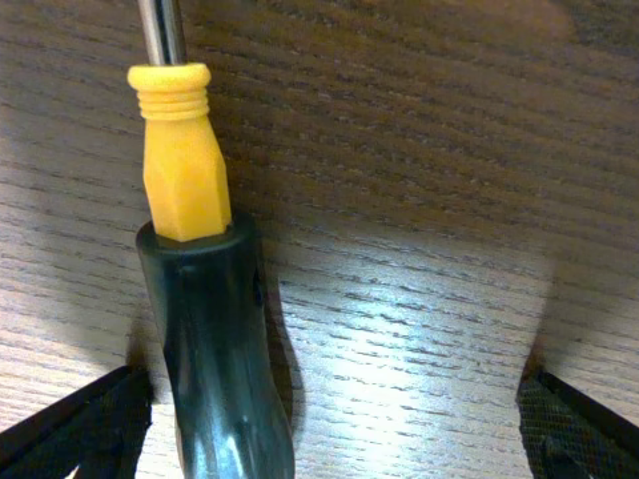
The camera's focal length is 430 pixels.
vertical end effector jog to the screwdriver in wrist frame (cm; use signs: + is down) = -4.4
the screwdriver L/R of the fingertips = left
